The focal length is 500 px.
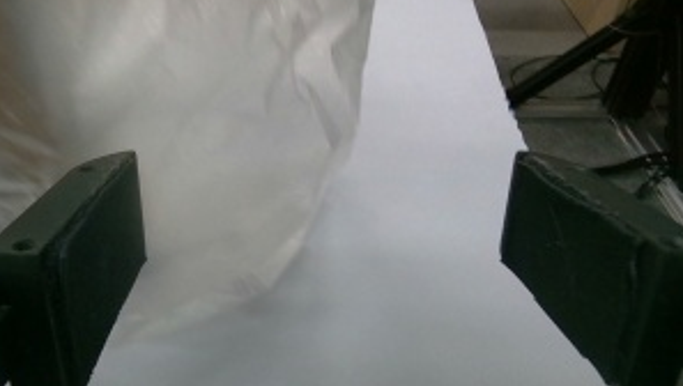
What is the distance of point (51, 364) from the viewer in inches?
2.65

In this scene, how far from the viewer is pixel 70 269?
68 millimetres

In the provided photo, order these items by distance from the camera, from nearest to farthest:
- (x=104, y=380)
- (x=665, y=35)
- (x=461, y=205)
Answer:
(x=104, y=380) < (x=461, y=205) < (x=665, y=35)

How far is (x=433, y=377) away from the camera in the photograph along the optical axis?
0.536 feet

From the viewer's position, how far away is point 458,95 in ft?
0.905

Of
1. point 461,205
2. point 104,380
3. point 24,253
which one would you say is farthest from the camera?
point 461,205

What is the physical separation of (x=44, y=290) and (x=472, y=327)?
143 mm

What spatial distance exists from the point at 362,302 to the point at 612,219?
117 mm

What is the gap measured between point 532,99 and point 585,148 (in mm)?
230

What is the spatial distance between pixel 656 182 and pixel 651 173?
3.2 centimetres

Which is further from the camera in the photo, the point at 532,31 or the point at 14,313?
the point at 532,31

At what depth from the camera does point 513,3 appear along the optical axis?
6.398 ft

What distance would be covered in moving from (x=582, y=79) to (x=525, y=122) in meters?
0.305

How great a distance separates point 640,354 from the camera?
0.244 ft

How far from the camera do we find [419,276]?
191 millimetres

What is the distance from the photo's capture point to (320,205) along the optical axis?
217 millimetres

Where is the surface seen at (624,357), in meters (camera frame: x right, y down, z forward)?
(0.040, 0.023, 0.076)

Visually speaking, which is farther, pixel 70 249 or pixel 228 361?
pixel 228 361

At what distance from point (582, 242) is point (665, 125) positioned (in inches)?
54.30

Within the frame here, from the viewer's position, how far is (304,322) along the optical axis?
17.6cm

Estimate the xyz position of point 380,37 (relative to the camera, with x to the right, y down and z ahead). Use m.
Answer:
(0.025, -0.101, 0.323)

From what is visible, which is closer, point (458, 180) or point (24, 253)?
point (24, 253)

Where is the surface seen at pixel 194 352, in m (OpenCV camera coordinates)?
(-0.050, 0.054, 0.168)
